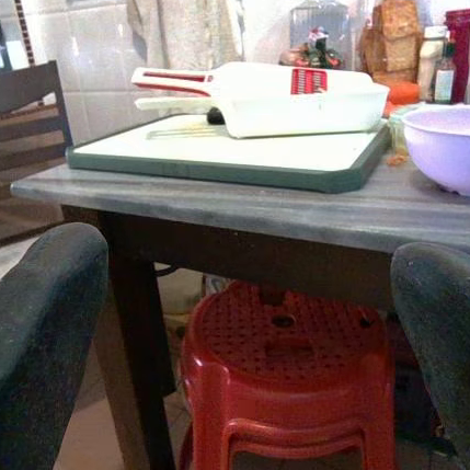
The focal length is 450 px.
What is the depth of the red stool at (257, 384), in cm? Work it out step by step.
Real size ~ 29.3 cm
Endpoints: (184, 384), (392, 384)
Size in pixels = 392 - 184 = 208 px
Distance from the camera = focal length * real size / size in pixels = 450 * 29.3 / 208 = 63.4 cm
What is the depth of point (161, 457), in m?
0.787
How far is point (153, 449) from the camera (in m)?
0.761
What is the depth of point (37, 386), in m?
0.065
